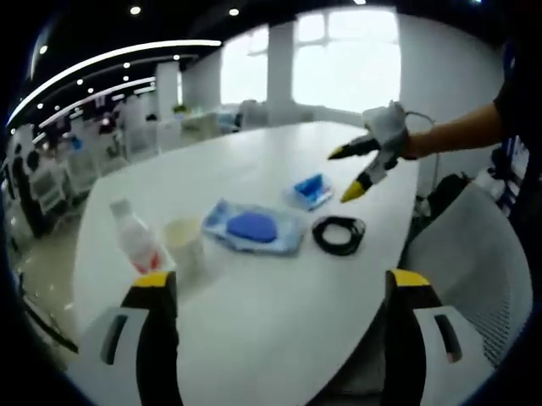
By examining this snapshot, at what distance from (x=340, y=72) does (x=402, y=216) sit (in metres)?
2.66

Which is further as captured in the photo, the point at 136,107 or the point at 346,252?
the point at 136,107

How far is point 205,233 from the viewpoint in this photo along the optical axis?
343 millimetres

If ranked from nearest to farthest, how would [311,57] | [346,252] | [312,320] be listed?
[312,320], [346,252], [311,57]

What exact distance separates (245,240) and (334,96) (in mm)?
2788

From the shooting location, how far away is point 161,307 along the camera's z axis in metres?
0.06

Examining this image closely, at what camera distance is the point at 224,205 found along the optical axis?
0.41 m

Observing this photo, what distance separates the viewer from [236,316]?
203 millimetres

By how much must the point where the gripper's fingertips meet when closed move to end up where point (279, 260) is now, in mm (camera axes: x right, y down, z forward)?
(6, 54, 171)

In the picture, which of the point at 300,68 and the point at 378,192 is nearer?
the point at 378,192

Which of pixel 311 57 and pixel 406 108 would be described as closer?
pixel 406 108

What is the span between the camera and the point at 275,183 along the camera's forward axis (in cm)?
53.6

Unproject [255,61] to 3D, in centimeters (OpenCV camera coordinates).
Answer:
(-50.9, -308.4, 313.9)

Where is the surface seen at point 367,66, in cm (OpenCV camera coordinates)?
(124.0, -184.7, 176.2)

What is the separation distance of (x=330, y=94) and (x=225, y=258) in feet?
9.41

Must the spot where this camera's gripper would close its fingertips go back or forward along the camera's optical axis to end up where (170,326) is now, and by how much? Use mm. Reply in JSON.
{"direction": "back", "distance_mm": 68}

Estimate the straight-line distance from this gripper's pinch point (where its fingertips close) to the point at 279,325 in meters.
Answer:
0.14

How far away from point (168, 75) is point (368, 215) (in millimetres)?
5874

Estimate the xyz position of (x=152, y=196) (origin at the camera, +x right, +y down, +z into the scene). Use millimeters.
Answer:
(-380, -7, 450)

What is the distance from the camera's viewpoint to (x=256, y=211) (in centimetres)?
39.8

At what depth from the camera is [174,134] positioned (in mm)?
2520

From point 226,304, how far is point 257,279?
0.211 feet

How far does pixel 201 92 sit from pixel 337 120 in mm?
4798

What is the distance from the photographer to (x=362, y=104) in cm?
209.2

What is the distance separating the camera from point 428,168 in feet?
4.92

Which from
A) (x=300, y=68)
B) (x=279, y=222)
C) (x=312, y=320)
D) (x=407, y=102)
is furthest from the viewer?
(x=300, y=68)

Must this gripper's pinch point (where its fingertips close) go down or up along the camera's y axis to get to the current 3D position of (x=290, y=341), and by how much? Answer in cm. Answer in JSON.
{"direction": "down", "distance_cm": 13.0}
